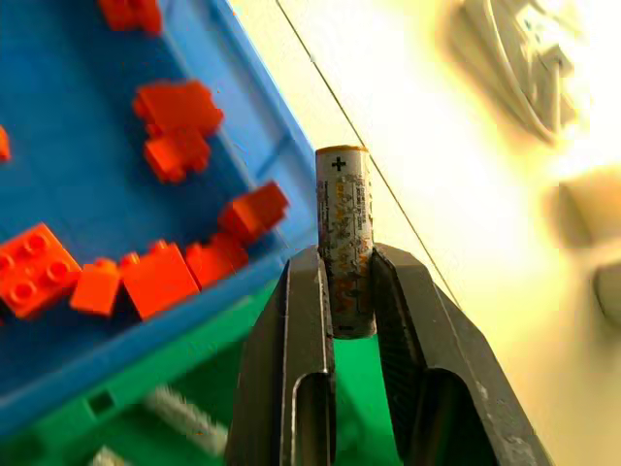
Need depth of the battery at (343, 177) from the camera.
95 millimetres
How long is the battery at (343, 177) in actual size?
47 millimetres
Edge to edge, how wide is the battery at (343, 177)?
13 millimetres
